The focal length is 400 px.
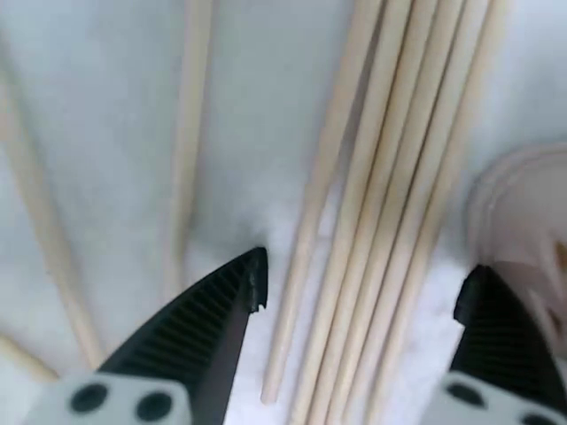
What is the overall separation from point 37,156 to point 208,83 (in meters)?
0.055

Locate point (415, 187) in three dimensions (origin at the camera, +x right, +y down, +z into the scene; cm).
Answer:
(3.7, -0.8, 11.9)

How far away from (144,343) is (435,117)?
9.4 centimetres

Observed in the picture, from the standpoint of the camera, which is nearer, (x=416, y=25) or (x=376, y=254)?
(x=416, y=25)

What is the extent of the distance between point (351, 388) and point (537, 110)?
0.111 m

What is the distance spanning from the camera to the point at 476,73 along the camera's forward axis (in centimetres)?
10.7

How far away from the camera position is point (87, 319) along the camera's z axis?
138 mm

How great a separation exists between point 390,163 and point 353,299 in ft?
0.157

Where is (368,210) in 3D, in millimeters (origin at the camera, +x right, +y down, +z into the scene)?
(23, -1, 121)

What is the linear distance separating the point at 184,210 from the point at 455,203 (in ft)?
0.272

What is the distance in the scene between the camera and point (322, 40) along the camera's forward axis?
105 millimetres

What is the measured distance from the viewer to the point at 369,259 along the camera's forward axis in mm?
129

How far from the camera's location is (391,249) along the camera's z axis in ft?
0.422

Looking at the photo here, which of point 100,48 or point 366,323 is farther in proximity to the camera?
point 366,323

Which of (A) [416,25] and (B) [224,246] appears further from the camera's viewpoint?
(B) [224,246]

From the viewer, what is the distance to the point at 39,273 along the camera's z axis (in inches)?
5.14

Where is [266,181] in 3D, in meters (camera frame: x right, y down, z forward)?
(-0.008, -0.010, 0.120)

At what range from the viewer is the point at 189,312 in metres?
0.100

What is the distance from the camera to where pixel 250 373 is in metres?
0.149

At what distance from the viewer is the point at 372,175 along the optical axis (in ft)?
0.385

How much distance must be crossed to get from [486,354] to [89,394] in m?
0.081
